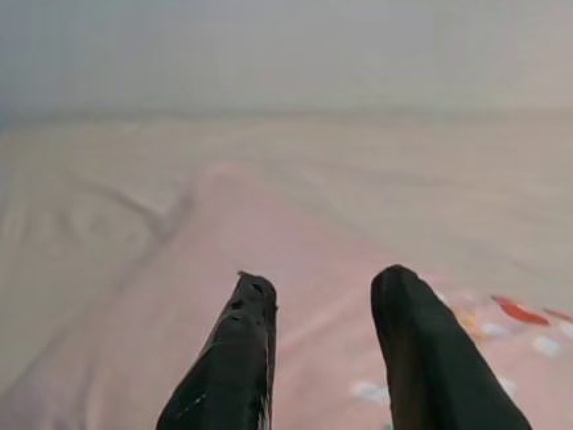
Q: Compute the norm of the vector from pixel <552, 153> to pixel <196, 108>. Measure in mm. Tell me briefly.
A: The segment joining pixel <552, 153> and pixel <196, 108> has a length of 587 mm.
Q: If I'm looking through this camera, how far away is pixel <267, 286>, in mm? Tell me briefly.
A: Pixel <267, 286> appears at a camera distance of 111 mm.
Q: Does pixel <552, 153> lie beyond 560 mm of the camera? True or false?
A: True.
